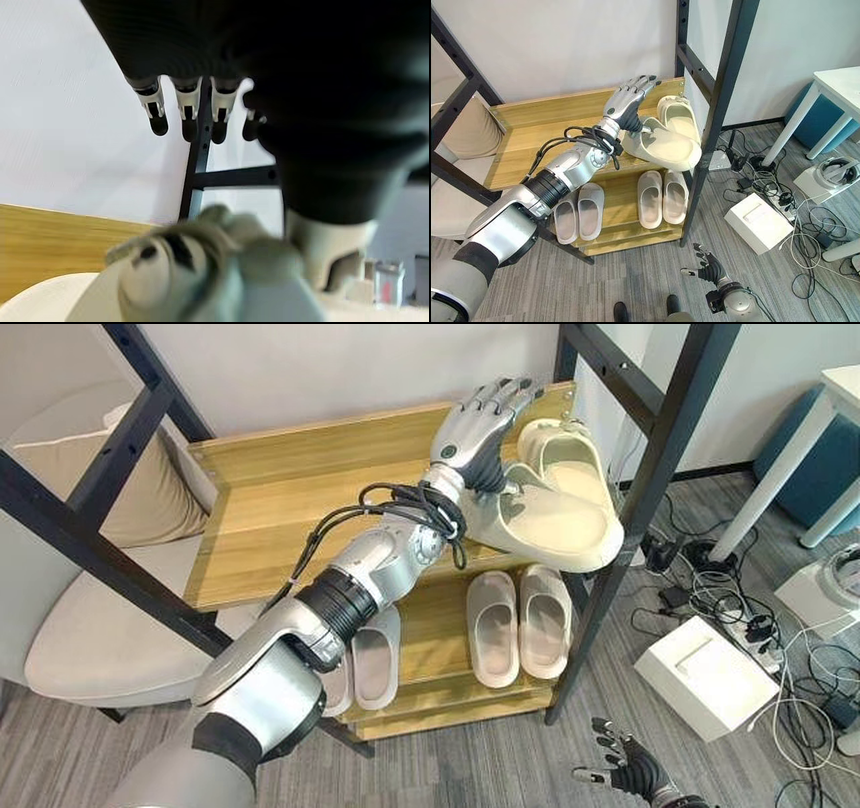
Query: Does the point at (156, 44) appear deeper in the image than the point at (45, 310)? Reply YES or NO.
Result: NO.
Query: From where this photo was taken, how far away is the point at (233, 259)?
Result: 2.9 inches.
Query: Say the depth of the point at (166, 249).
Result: 3.0 inches.
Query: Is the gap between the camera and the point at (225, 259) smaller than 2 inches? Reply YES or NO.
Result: NO.
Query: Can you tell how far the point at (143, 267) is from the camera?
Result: 2.9 inches.
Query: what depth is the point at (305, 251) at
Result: 2.4 inches.
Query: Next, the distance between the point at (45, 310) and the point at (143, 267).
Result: 4.7 inches.
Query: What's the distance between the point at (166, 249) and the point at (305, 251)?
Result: 1.9 inches.
